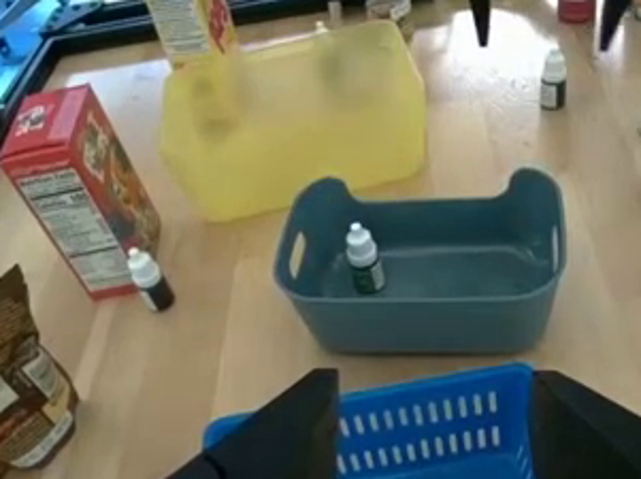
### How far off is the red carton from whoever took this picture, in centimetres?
39.0

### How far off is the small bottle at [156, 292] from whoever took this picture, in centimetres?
44.4

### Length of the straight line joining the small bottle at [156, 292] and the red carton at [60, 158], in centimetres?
10.2

